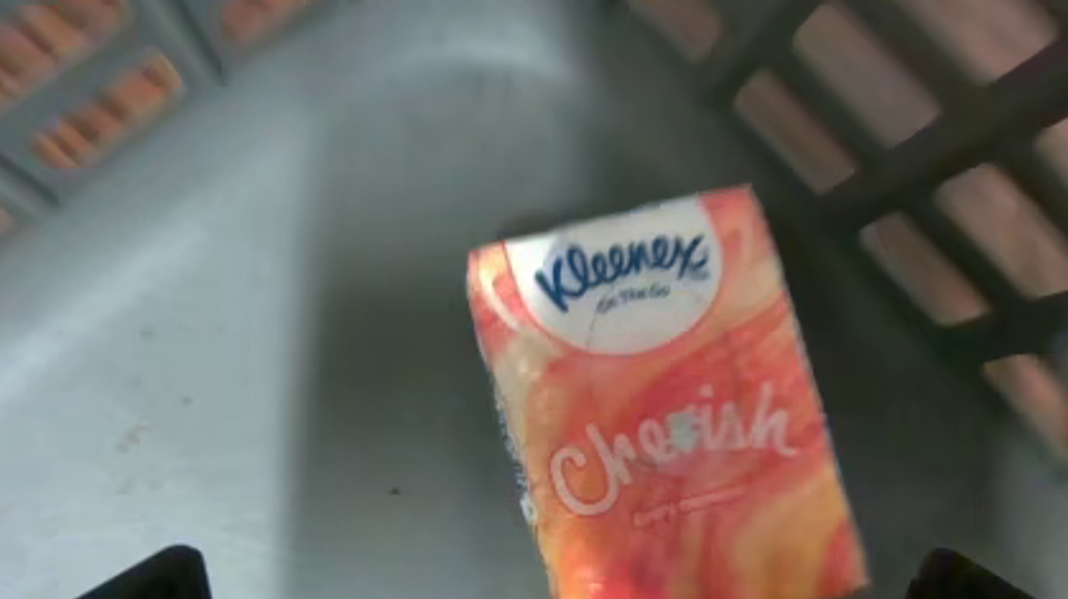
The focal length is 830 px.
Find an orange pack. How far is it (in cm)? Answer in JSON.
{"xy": [635, 324], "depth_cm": 13.7}
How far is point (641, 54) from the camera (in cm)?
17.0
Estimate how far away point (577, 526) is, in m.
0.131
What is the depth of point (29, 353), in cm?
14.5
